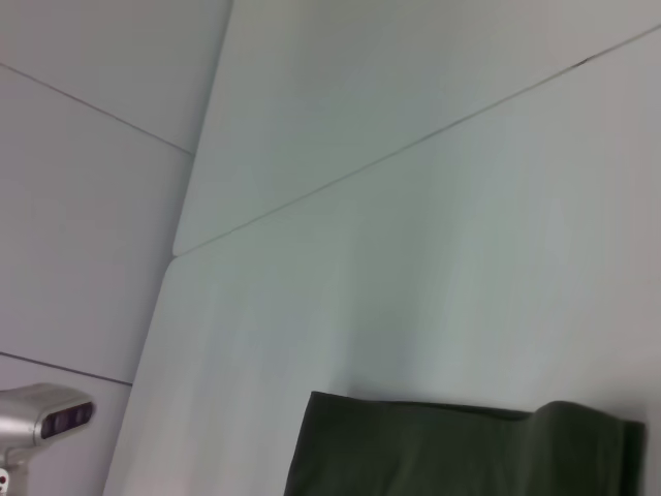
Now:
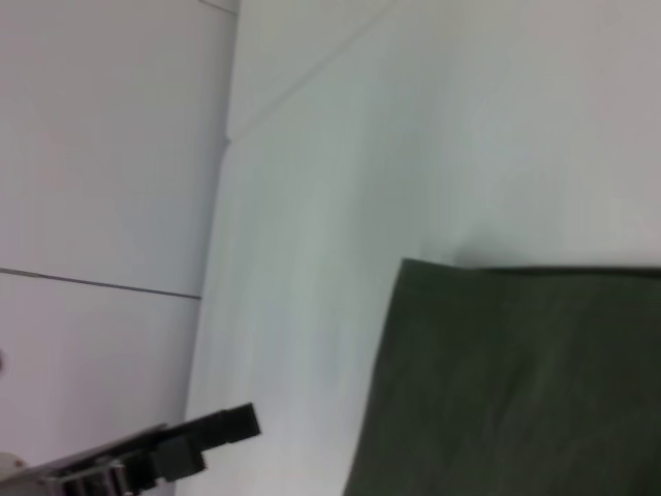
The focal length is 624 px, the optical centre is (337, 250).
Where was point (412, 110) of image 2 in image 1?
[310, 272]
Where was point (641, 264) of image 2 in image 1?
[411, 396]
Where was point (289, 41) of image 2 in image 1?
[234, 193]
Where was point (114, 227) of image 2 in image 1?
[66, 318]
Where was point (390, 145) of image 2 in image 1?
[294, 292]
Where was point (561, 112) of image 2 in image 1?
[387, 298]
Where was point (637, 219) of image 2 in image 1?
[413, 370]
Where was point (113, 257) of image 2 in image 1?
[61, 343]
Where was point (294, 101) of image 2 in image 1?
[232, 241]
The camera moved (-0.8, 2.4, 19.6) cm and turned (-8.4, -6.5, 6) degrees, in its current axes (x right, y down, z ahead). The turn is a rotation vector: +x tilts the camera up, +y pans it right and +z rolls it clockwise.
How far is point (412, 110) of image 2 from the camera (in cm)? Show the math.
In image 1: (310, 272)
Lens distortion: small
Without the rotation = (310, 272) rotated by (8.4, 6.5, -6) degrees = (379, 179)
Disparity in y = 179 − 110 = 69 px
Pixels from centre = 179 − 250 = -71 px
Depth = (focal length × move down − pixels from centre × move ahead) ÷ disparity = (624 × 2.4 − (-71) × 19.6) ÷ 69 = (1497.6 − (-1391.6)) ÷ 69 = 2889.2 ÷ 69 = 41.9 cm
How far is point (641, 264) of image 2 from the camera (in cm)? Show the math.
In image 1: (411, 396)
Lens distortion: small
Without the rotation = (411, 396) rotated by (8.4, 6.5, -6) degrees = (492, 292)
Disparity in x = 492 − 641 = -149 px
Pixels from centre = 492 − 337 = 155 px
Depth = (focal length × move right − pixels from centre × move ahead) ÷ disparity = (624 × (-0.8) − 155 × 19.6) ÷ (-149) = (-499.2 − 3038) ÷ (-149) = -3537.2 ÷ (-149) = 23.7 cm
